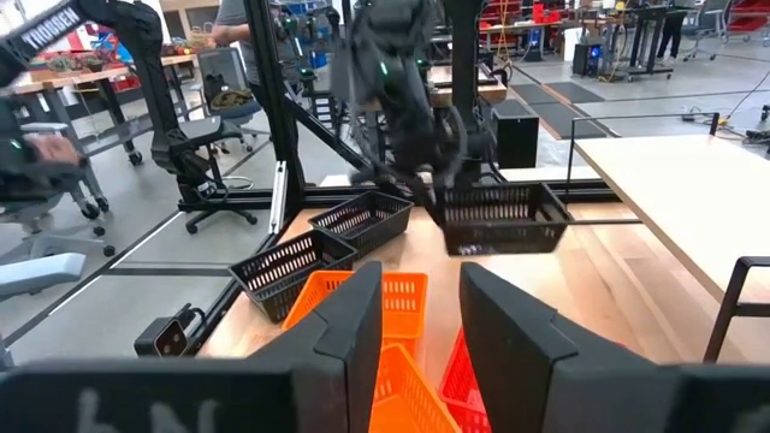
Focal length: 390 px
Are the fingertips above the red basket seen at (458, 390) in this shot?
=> Yes.
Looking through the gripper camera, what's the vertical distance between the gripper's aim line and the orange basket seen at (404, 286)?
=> Down by 20.3 cm.
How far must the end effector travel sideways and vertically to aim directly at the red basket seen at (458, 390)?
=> Right by 5.8 cm, down by 21.8 cm.
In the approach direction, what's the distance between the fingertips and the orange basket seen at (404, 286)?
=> ~33.5 cm.
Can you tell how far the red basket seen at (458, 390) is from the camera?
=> ~35.2 cm.
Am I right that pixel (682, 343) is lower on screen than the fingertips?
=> Yes.
